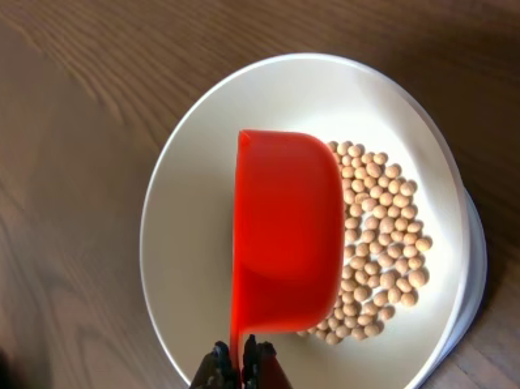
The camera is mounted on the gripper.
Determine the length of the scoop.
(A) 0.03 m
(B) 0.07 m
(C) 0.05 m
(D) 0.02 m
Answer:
C
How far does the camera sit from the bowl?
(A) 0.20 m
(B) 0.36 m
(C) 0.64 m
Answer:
A
